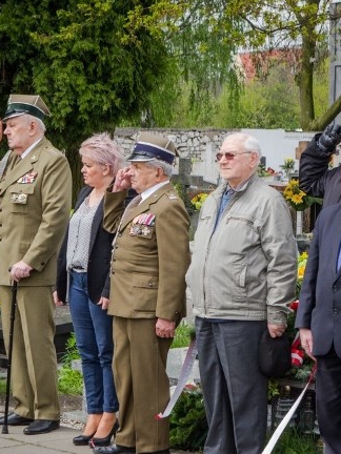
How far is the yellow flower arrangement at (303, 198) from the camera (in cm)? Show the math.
Endpoints: (290, 179), (320, 205)
Actual size ≈ 33.2 cm
Apparent size = sqrt((320 - 290)^2 + (205 - 179)^2) = 40 px
Focal length ≈ 1170 px
Depth = focal length * actual size / apparent size = 1170 * 33.2 / 40 = 971.1 cm
